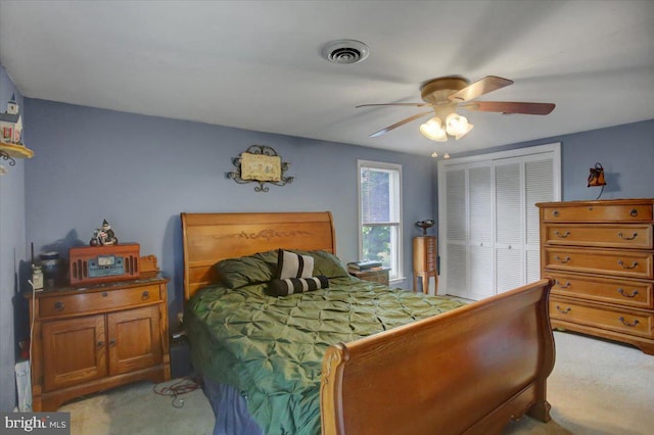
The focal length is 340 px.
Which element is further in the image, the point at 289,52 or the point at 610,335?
the point at 610,335

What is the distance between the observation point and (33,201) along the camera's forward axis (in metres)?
2.60

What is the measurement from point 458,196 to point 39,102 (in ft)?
16.6

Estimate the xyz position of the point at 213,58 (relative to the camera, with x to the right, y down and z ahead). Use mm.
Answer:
(-674, -940, 1983)

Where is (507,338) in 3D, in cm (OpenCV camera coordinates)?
(108, 72, 200)

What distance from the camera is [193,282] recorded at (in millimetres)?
3146

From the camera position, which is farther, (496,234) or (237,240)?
(496,234)

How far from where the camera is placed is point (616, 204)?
3301 mm

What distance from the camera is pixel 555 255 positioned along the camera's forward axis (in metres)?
3.78

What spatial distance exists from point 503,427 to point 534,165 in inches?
137

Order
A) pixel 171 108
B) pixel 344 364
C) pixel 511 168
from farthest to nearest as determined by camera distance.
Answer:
1. pixel 511 168
2. pixel 171 108
3. pixel 344 364

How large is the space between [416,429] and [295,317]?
1038mm

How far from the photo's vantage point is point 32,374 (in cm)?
226

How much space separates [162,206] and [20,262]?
3.53 ft

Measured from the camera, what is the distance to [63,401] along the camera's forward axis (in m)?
2.39

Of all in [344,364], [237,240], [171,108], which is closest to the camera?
[344,364]

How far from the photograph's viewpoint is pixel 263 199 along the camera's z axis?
12.3ft

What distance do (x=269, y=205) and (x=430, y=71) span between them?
7.34 ft

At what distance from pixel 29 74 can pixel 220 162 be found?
158cm

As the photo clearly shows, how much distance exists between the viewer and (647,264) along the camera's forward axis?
316cm

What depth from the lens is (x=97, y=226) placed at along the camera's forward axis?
2.84 metres

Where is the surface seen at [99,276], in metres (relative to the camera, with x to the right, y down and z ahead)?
(-1.76, 0.46, 2.60)
